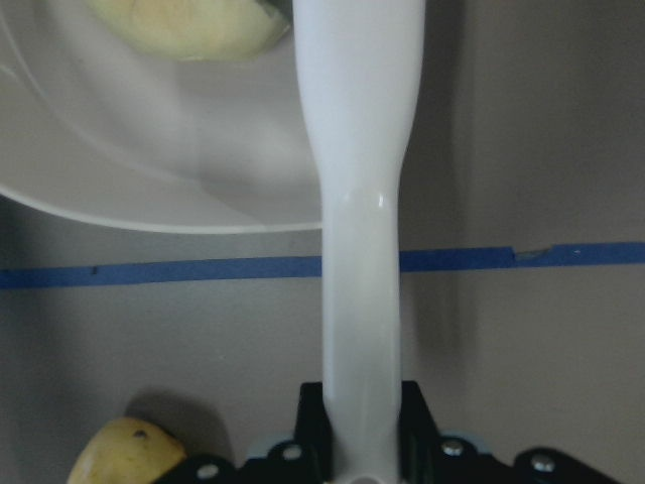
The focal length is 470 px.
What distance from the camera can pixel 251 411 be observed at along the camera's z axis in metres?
0.23

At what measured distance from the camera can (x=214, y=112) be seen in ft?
0.61

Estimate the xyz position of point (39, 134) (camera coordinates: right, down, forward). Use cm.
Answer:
(-12.0, -4.3, 19.3)

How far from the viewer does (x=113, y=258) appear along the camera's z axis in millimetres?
219

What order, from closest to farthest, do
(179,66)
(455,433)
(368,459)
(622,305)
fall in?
(368,459) < (179,66) < (622,305) < (455,433)

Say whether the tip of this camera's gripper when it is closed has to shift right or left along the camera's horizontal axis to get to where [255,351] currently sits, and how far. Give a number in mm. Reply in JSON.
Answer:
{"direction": "left", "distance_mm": 46}

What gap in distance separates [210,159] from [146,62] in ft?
0.16

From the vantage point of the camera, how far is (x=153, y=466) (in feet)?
0.71

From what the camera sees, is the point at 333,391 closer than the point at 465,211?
Yes

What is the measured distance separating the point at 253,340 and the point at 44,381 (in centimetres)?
11.5

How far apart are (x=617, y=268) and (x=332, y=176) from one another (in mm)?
148

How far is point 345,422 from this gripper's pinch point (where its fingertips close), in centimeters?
3.4

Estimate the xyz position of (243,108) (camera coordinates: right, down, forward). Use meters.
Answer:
(-0.034, -0.052, 0.185)

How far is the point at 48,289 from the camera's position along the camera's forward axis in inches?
8.92

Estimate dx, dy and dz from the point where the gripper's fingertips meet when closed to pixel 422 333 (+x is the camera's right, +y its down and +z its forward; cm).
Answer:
(3.3, -1.6, 5.8)

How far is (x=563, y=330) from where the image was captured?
0.21m

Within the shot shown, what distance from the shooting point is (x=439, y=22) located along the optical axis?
0.602 feet

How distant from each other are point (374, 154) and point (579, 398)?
172 millimetres

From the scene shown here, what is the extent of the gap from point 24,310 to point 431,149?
0.691ft

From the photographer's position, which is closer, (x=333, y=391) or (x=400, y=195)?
(x=333, y=391)

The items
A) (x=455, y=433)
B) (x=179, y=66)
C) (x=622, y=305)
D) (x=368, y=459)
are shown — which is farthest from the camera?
(x=455, y=433)

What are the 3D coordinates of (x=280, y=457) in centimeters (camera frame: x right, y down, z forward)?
(-1.1, 5.2, 11.0)

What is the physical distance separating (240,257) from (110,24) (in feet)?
0.35

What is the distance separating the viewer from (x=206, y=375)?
9.13 inches

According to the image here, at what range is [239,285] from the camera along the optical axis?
21.8cm

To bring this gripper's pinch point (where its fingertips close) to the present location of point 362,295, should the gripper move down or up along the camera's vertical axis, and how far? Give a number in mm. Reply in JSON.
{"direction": "up", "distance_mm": 44}
